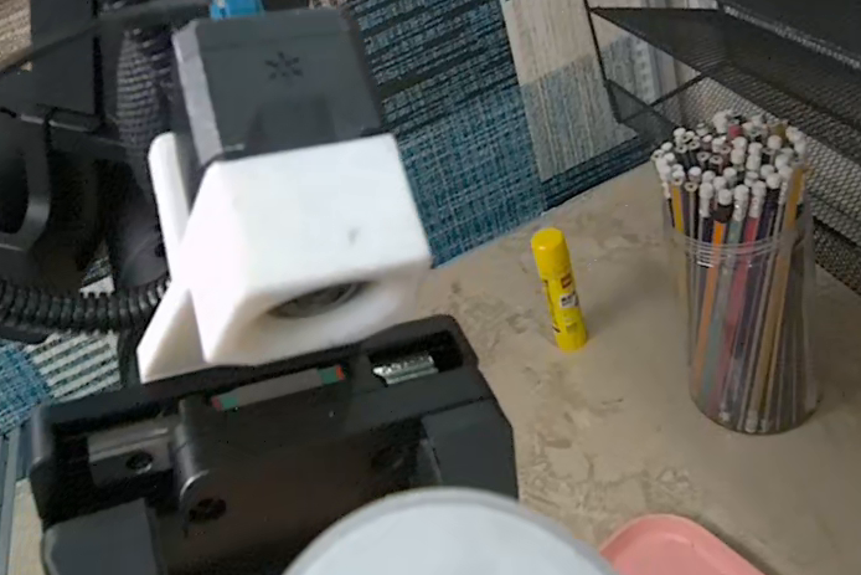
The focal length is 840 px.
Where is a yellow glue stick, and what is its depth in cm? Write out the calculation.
Location: (547, 242)
Opposite edges: (544, 228), (576, 348)
Span in the image = √((576 − 544)² + (348 − 228)²) = 124 px
Actual span ≈ 10.2 cm
Depth = focal length × actual span ÷ span in the image = 840 × 10.2 ÷ 124 = 69.1 cm
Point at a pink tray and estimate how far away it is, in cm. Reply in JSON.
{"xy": [664, 553], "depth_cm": 50.8}
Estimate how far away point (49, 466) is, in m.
0.170
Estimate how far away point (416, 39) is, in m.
0.788
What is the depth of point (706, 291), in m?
0.521
